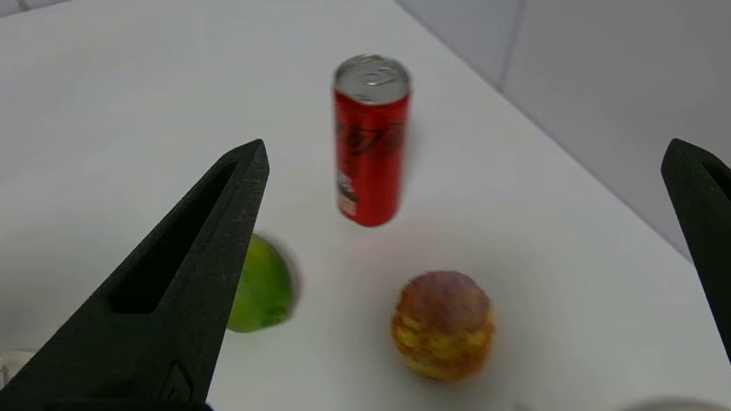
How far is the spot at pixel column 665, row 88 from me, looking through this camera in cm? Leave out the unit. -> 41.5
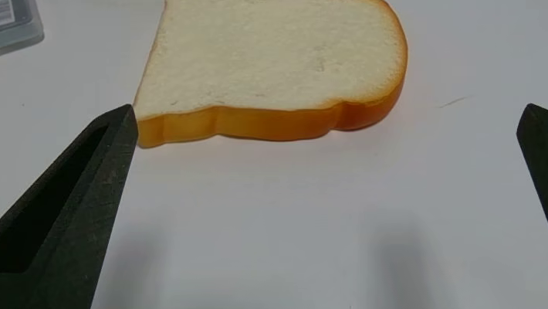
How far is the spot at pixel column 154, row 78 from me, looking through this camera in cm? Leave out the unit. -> 25.4
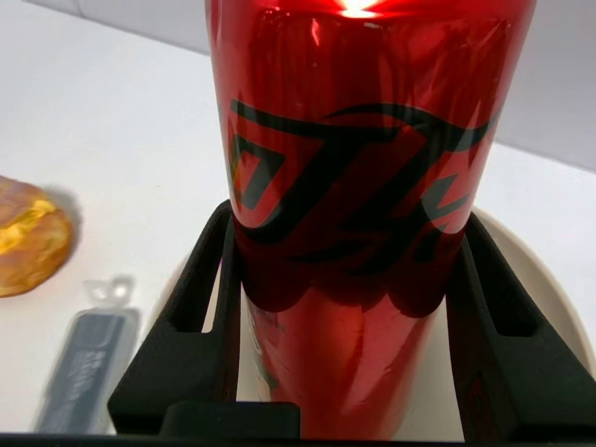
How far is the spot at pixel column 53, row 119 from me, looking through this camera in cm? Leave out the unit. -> 38.4
